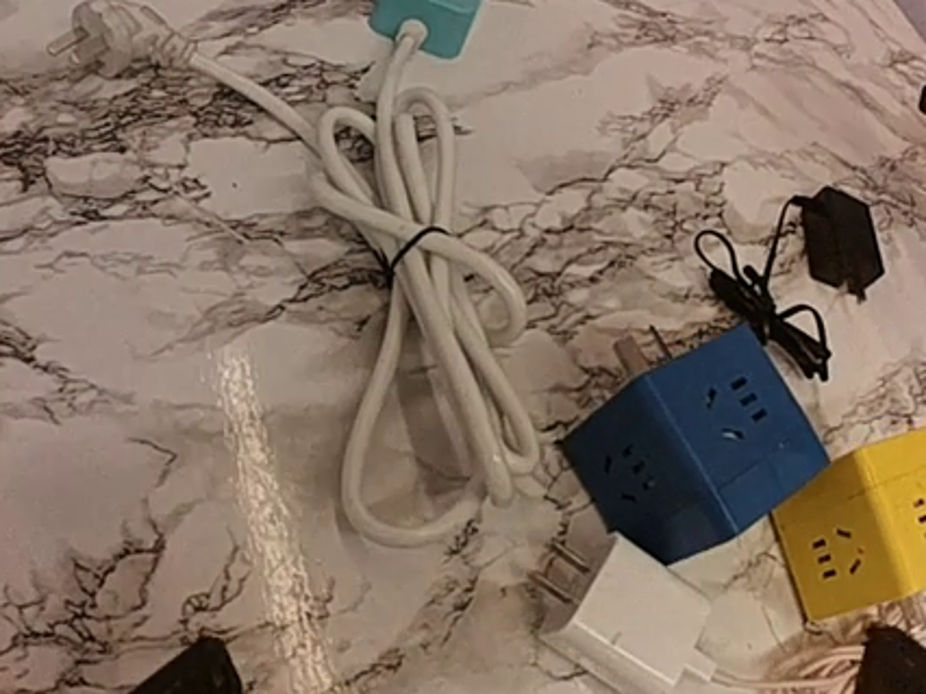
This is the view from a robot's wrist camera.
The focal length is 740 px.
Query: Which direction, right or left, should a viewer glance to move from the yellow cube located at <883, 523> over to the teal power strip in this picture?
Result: left
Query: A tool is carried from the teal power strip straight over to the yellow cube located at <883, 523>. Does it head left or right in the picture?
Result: right
